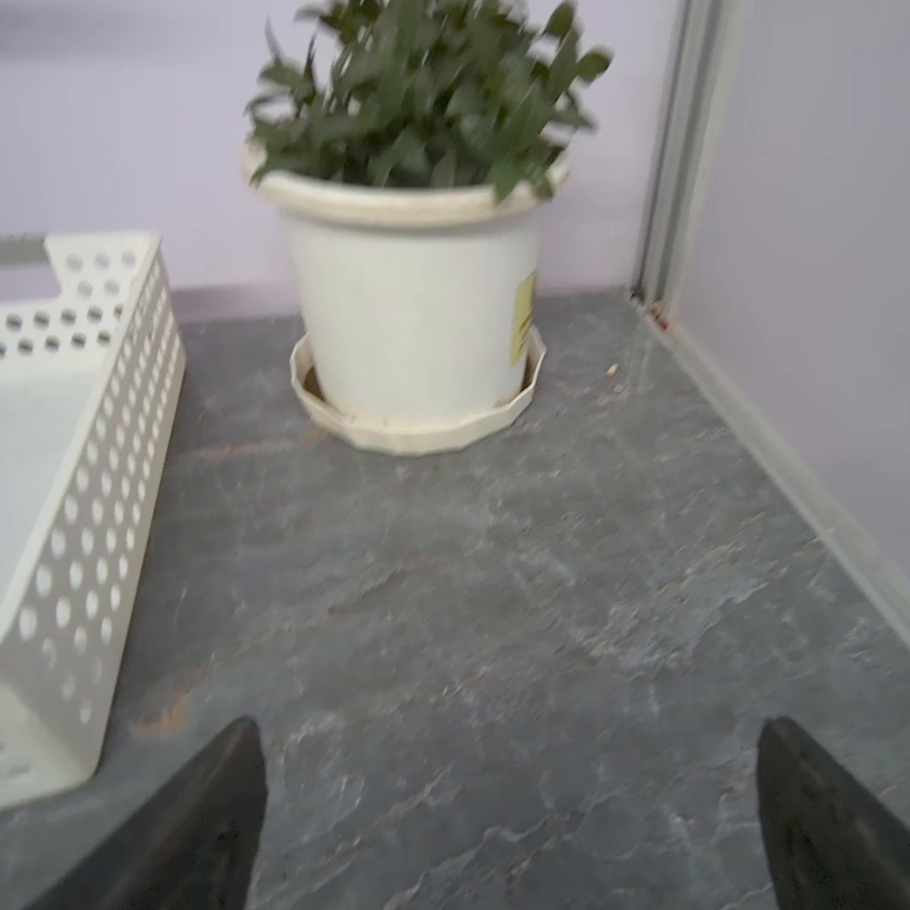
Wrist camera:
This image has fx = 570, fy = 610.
**What three-part shift, in the hand's frame, reaches the potted plant, in centimeters?**
left 3.9 cm; up 5.3 cm; forward 18.7 cm

**Where is the white basket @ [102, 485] left-right relative to the gripper fingers, and how far, in centimeters?**
left 15.9 cm

**Tell me how much farther the gripper must advance to line up with the white basket. In centimeters, please.**
12.6 cm

